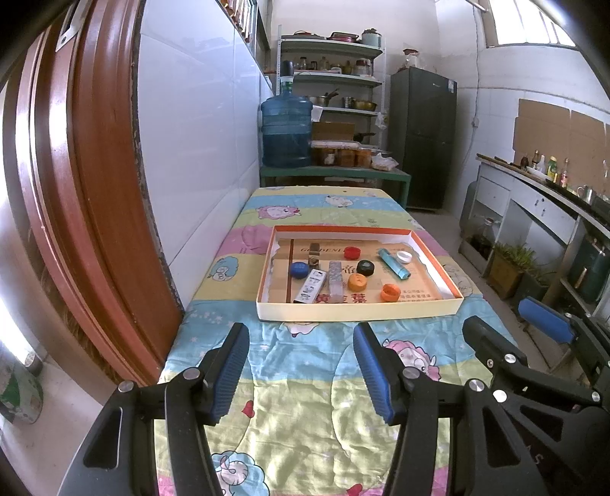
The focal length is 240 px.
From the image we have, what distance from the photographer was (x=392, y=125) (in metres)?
1.87

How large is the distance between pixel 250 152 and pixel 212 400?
916mm

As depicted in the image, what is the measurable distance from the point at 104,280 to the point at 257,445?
210 mm

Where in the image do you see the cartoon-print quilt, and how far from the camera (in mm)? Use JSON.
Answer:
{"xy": [305, 366], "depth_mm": 244}

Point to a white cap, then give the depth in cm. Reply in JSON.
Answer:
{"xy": [404, 256], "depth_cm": 42.1}

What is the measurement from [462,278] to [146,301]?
0.51 m

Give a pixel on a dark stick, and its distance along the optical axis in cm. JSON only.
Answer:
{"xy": [291, 267], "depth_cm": 37.6}

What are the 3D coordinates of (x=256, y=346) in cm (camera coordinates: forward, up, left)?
(26.6, -9.5, 5.5)

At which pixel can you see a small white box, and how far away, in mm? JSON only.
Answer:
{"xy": [311, 290], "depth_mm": 333}

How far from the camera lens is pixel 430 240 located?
506mm

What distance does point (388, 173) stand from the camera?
1.11m

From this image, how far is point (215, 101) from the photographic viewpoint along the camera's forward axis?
37.6cm

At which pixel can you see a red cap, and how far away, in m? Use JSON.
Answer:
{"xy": [352, 252], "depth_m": 0.416}

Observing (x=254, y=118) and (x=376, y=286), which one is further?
(x=254, y=118)

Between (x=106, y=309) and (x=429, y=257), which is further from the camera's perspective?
(x=429, y=257)

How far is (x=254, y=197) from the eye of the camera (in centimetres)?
74.6

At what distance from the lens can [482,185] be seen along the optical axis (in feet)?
3.75

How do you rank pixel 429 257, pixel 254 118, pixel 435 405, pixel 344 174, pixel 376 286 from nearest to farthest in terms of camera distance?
pixel 435 405 → pixel 376 286 → pixel 429 257 → pixel 254 118 → pixel 344 174

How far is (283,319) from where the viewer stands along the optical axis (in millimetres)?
296

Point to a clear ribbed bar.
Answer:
(336, 281)

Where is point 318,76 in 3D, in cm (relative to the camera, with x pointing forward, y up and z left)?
(163.3, 176.2, -15.5)

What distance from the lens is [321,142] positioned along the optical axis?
1.12 m

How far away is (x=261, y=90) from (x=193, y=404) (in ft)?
4.53
